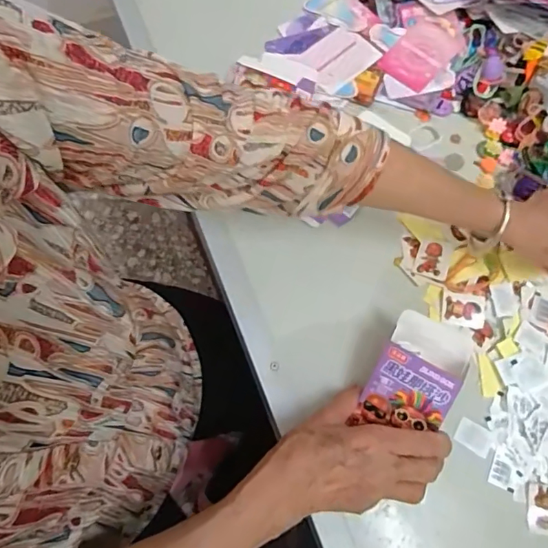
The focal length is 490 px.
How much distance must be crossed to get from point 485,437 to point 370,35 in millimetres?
458

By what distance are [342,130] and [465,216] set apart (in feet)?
0.423

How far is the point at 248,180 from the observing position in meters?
0.361

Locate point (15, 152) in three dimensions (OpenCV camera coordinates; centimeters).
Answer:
(-11.9, -5.6, 22.4)

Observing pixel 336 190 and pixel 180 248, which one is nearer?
pixel 336 190

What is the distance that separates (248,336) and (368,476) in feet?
0.542

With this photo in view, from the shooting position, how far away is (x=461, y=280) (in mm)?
474

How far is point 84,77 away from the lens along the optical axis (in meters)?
0.237

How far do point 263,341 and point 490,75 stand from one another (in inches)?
15.03

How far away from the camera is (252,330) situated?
462 mm

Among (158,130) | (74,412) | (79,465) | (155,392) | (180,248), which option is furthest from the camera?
(180,248)

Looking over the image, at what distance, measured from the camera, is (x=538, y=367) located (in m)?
0.444

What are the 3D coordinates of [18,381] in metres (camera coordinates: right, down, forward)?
(-0.139, 0.059, 0.265)

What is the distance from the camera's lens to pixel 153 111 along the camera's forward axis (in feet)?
0.877

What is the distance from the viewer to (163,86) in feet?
0.898

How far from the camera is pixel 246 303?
1.551 feet

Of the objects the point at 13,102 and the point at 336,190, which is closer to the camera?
the point at 13,102

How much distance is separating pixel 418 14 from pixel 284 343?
42.9 centimetres

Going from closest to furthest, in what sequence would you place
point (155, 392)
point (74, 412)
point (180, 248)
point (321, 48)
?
1. point (74, 412)
2. point (155, 392)
3. point (321, 48)
4. point (180, 248)

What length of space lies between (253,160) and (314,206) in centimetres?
8.5

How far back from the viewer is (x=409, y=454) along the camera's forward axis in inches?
14.18

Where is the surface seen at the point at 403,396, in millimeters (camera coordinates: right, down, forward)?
(104, 99, 394)

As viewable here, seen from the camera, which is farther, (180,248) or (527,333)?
(180,248)
